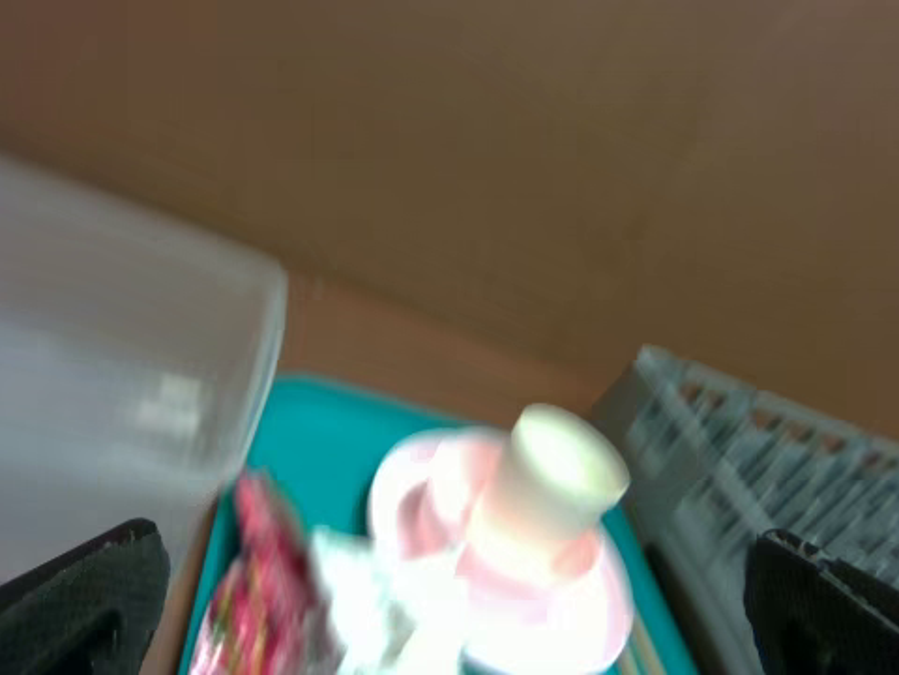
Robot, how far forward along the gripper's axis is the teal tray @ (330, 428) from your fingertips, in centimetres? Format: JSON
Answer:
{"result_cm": 28.8}
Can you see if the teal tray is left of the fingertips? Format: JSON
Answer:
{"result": true}
